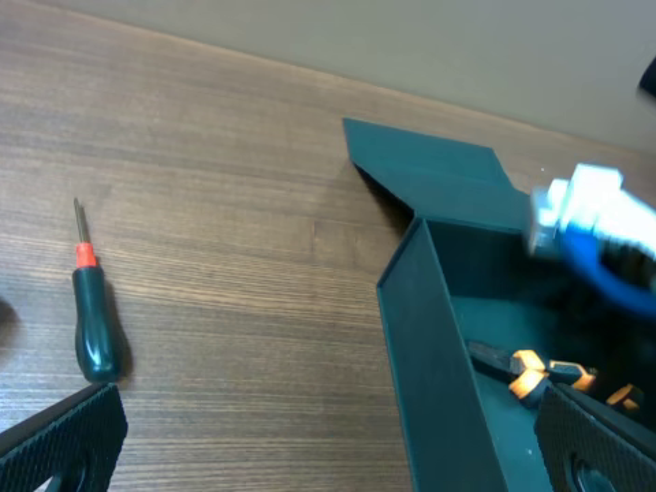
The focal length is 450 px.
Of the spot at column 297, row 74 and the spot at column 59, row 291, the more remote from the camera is the spot at column 297, row 74.
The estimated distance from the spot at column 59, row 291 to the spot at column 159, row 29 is 38 cm.
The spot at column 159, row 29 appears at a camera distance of 53 cm.
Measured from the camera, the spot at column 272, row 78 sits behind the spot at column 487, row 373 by 21 cm.
